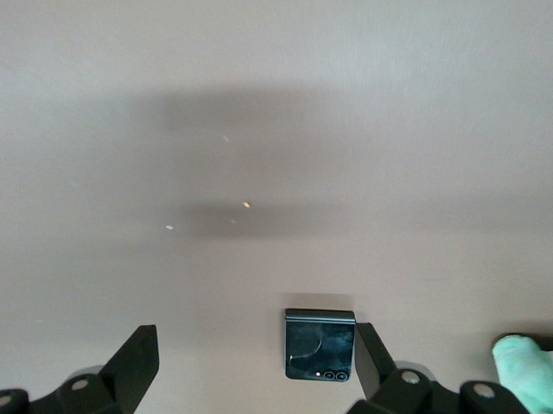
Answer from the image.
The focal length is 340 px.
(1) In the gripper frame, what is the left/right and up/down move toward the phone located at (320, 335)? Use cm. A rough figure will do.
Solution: right by 6 centimeters, down by 9 centimeters
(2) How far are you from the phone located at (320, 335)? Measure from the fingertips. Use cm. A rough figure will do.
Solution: about 20 centimeters
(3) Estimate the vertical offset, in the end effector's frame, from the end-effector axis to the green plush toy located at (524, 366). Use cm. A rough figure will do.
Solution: down by 10 centimeters
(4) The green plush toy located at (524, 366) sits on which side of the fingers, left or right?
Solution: right
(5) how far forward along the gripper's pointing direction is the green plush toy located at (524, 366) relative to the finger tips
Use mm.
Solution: about 130 millimeters
